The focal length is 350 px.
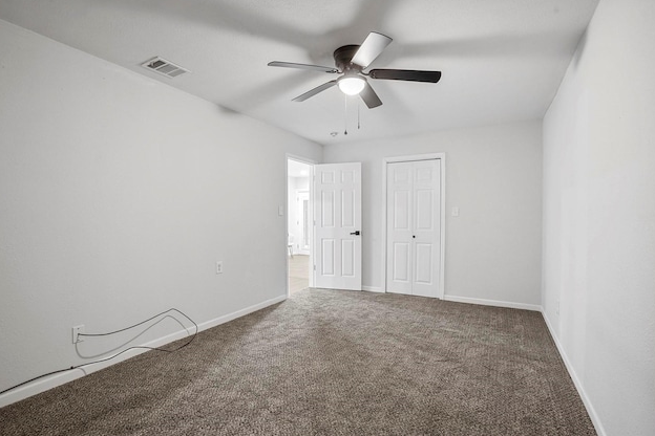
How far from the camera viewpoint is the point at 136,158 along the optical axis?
287 centimetres

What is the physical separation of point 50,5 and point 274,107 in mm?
2052

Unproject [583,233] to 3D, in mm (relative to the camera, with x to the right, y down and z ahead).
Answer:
(1618, 96, 2217)

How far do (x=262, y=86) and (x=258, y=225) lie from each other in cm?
173

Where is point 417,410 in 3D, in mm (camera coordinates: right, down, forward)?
(527, 1132, 2057)

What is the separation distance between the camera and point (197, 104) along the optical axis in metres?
3.42

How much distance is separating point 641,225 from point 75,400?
3.11m

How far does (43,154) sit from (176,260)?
1.33m

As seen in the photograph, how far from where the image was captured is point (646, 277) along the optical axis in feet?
4.37

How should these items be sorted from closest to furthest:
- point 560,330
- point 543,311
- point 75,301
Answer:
1. point 75,301
2. point 560,330
3. point 543,311

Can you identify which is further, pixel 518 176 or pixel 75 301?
pixel 518 176

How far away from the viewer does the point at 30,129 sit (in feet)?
7.30

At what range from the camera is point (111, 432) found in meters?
1.85

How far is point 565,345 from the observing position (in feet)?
8.91

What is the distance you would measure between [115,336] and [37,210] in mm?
1110

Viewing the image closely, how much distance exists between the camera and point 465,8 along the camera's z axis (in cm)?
198

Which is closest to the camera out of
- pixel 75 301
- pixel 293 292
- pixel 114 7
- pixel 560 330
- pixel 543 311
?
pixel 114 7

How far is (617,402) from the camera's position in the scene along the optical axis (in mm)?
1595

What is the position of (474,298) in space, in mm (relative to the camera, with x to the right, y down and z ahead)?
(1924, 1048, 4567)

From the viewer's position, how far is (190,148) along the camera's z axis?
11.0 ft

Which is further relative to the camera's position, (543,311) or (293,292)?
(293,292)

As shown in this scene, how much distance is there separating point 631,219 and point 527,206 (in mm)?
3044

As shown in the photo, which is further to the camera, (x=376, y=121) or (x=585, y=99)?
(x=376, y=121)
